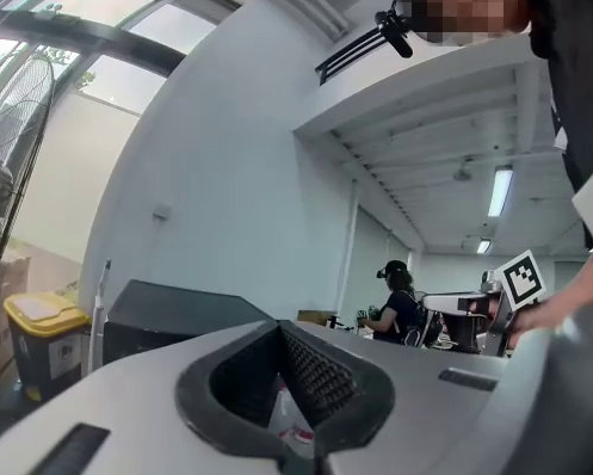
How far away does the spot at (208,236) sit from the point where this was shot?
114 cm
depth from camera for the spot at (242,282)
132 cm
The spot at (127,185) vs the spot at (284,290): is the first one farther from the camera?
nope
